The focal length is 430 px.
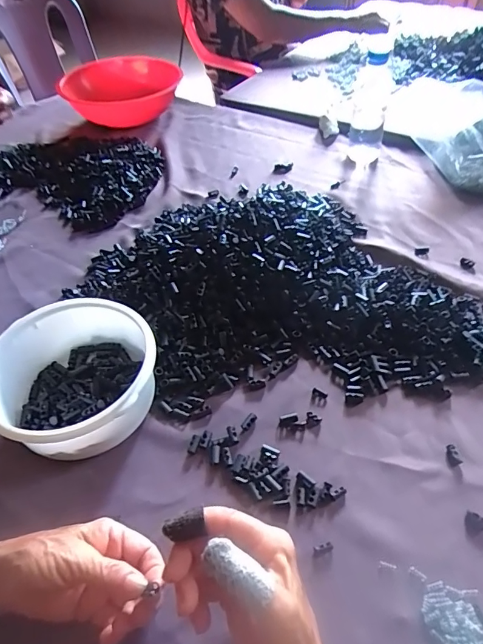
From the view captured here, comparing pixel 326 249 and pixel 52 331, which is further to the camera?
pixel 326 249

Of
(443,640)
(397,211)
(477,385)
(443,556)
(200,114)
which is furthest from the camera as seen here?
(200,114)

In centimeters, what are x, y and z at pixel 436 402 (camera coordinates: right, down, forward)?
(20.4, 8.5, 45.5)

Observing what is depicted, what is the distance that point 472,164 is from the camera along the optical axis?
2.250ft

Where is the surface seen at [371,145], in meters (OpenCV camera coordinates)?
(0.232, -0.315, 0.773)

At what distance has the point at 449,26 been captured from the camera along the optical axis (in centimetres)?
129.9

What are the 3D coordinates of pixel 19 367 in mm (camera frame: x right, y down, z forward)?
(-241, 50, 471)

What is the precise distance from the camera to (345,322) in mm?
511

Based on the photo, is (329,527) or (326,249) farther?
(326,249)

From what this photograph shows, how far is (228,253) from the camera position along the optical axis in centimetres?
52.6

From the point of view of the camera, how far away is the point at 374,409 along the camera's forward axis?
1.488ft

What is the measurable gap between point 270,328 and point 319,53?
3.221 feet

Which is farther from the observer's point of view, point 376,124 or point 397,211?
point 376,124

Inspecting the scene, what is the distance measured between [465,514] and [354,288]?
10.41 inches

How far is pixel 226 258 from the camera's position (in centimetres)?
52.2

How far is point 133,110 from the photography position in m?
0.83

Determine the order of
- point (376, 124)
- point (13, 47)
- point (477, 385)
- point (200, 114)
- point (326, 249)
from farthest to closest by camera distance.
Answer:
1. point (13, 47)
2. point (200, 114)
3. point (376, 124)
4. point (326, 249)
5. point (477, 385)

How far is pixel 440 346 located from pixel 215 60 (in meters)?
1.12

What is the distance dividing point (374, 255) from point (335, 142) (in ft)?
1.06

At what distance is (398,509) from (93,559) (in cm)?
26.0

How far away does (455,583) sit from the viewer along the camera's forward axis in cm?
34.7

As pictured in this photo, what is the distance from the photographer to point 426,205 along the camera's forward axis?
0.68 metres

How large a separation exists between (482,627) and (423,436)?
0.515 ft
